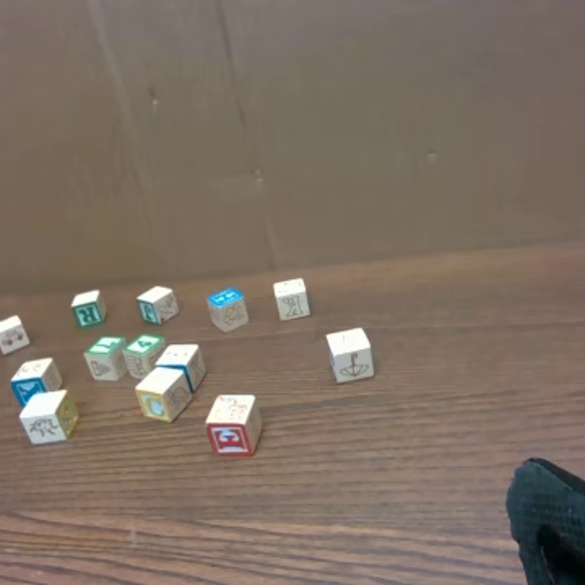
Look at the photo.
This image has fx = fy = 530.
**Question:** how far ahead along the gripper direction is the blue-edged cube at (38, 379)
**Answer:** 32.4 cm.

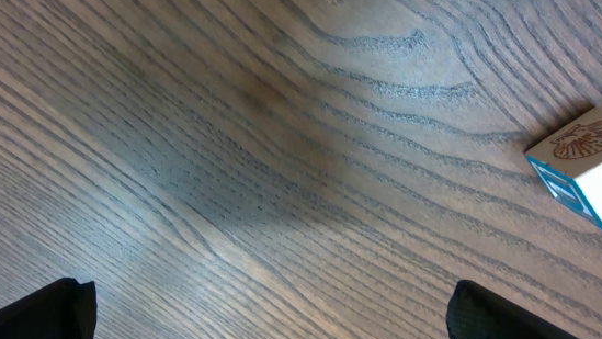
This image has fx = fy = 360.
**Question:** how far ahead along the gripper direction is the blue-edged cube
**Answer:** 4.8 cm.

